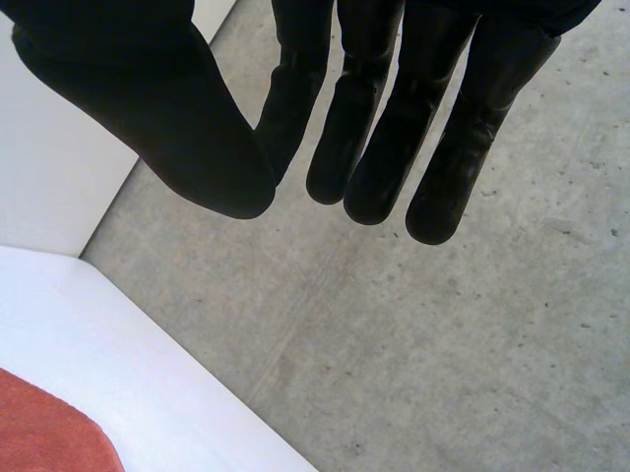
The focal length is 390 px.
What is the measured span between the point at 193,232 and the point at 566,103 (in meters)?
0.761

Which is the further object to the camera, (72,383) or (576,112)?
(576,112)

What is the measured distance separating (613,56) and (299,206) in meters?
0.600

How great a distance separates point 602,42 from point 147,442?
94.9cm

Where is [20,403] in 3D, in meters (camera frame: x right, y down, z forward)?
(-0.319, 0.187, 0.421)

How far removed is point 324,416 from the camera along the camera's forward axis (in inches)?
27.07

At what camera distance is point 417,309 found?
26.41 inches

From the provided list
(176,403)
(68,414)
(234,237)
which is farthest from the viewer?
(234,237)

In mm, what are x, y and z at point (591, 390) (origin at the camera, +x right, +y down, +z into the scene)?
(411, 233, 564)

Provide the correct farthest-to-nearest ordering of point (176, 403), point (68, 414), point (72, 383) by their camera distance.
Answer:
point (176, 403) → point (72, 383) → point (68, 414)

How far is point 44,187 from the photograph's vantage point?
0.805 metres

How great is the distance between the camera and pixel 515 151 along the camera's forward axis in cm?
66.7

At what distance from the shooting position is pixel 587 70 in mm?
652

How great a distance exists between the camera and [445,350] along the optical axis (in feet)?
2.106

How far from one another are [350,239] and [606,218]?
412 millimetres

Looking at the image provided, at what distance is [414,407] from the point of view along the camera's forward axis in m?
0.640

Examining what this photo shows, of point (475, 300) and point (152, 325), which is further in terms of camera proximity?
point (152, 325)

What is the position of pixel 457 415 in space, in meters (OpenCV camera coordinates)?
(0.234, 0.293, 0.617)

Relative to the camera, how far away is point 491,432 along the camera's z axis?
0.596m

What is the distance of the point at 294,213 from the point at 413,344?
33.5 cm

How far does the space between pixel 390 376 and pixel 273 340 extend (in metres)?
0.229

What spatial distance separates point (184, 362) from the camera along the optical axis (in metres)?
0.761

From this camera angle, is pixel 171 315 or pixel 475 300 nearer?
pixel 475 300
